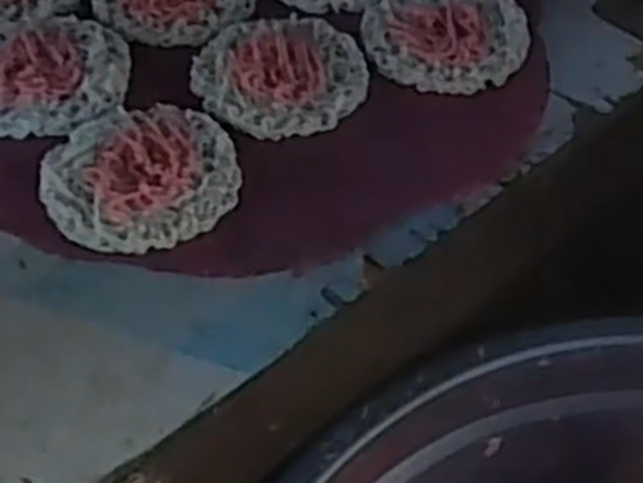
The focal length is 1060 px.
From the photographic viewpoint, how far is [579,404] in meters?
0.51

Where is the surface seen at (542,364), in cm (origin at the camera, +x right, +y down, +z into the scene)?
(10.1, 5.6, 48.3)

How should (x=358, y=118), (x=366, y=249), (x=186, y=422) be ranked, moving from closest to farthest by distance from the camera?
(x=186, y=422) < (x=366, y=249) < (x=358, y=118)

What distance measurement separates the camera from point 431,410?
0.47 meters

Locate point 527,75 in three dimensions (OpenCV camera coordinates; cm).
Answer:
(9.8, -7.8, 49.2)

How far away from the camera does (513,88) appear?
0.49m

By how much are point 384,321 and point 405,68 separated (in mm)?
133

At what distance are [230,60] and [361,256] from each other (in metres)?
0.13

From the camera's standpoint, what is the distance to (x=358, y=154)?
0.46 metres

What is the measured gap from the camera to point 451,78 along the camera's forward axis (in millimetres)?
488

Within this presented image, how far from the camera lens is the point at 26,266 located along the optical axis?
426 millimetres

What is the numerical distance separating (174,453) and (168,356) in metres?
0.04

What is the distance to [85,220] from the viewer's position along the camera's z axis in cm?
43.1

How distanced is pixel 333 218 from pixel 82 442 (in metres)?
0.13

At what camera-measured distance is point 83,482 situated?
1.195ft

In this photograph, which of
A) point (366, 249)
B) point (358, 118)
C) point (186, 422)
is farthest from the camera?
point (358, 118)

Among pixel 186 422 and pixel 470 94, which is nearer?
pixel 186 422

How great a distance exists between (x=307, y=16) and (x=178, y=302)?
0.18 meters

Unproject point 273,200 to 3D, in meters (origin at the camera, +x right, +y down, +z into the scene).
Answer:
(-0.020, -0.018, 0.444)

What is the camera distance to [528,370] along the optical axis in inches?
19.33

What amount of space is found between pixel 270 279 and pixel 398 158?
8.6cm

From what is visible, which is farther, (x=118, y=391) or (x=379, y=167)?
(x=379, y=167)

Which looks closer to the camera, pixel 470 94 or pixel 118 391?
pixel 118 391
